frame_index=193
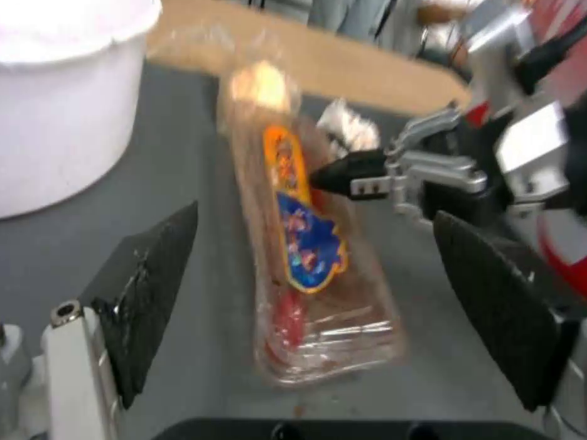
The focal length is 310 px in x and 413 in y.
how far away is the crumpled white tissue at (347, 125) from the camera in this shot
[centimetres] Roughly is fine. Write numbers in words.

thirty-eight centimetres

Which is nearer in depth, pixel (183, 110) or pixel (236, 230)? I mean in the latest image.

pixel (236, 230)

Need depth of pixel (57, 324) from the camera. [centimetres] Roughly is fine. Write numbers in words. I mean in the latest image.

seven centimetres

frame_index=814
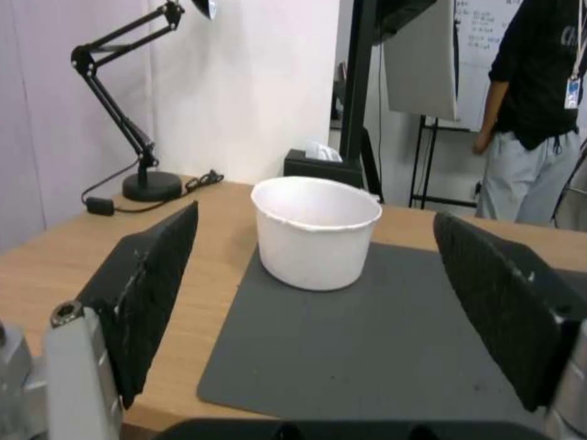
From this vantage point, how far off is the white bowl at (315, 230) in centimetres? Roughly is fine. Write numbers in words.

forty-four centimetres

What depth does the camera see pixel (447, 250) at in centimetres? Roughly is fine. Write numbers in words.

twelve centimetres

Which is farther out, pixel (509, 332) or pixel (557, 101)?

pixel (557, 101)

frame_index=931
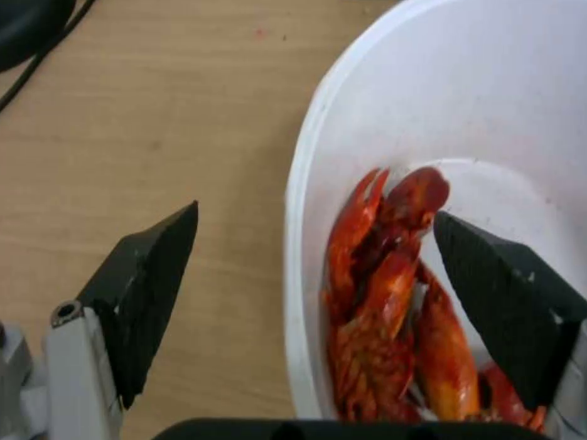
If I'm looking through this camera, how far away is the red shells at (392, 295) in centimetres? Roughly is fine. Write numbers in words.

fifteen centimetres

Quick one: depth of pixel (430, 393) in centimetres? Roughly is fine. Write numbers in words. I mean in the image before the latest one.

thirty-five centimetres

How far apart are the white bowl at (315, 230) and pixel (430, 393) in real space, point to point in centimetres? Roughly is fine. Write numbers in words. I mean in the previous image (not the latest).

twenty-one centimetres

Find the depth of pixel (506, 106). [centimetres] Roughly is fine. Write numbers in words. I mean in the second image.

one hundred sixty-nine centimetres

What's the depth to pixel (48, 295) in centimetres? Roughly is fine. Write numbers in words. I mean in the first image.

eighteen centimetres

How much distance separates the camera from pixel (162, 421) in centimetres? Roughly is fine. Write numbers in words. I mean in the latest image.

eighteen centimetres

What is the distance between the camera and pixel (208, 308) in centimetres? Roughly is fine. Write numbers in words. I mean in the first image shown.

twenty-one centimetres

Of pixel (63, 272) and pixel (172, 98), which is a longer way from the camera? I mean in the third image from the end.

pixel (172, 98)

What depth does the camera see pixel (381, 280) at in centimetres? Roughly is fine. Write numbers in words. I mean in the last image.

sixteen centimetres

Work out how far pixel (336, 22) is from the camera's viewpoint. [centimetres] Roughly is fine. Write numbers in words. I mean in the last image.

thirty-one centimetres

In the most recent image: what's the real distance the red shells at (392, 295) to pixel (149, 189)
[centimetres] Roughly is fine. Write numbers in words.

nineteen centimetres

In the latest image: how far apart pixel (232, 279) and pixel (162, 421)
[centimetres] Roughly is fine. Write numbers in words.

eight centimetres

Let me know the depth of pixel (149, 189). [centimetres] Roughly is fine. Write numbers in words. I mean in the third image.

twenty-four centimetres

